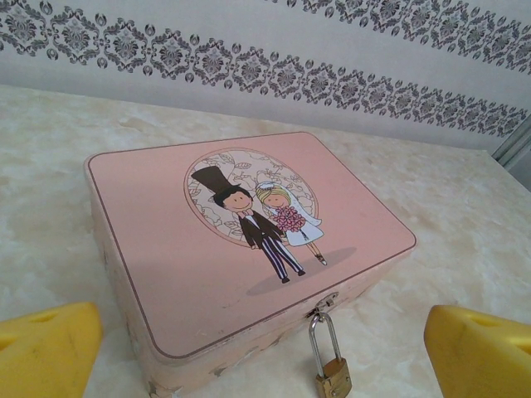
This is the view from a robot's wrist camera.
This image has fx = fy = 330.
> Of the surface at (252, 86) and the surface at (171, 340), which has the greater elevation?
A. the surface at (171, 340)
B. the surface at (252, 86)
A. the surface at (171, 340)
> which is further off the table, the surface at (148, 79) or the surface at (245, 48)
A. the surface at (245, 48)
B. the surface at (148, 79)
A. the surface at (245, 48)
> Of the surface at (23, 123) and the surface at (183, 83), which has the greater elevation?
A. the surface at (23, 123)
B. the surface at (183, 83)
B. the surface at (183, 83)
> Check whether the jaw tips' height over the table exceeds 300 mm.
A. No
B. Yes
A. No
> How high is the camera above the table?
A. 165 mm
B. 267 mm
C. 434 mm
B. 267 mm
